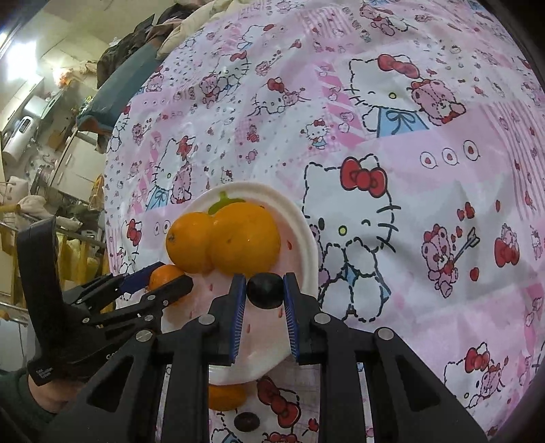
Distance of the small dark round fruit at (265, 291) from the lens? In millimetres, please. The small dark round fruit at (265, 291) is at a depth of 113 mm.
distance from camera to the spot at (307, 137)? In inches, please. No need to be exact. The estimated depth of the spot at (307, 137) from the camera is 8 in.
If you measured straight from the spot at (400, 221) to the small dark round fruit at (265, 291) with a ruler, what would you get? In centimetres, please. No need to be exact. The segment joining the spot at (400, 221) and the small dark round fruit at (265, 291) has a length of 10 cm.
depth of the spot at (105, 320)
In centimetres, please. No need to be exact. The distance between the lens and the spot at (105, 320) is 11 cm.
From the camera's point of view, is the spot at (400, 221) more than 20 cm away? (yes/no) no
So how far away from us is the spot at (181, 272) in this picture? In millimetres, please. The spot at (181, 272) lies at roughly 200 mm from the camera.
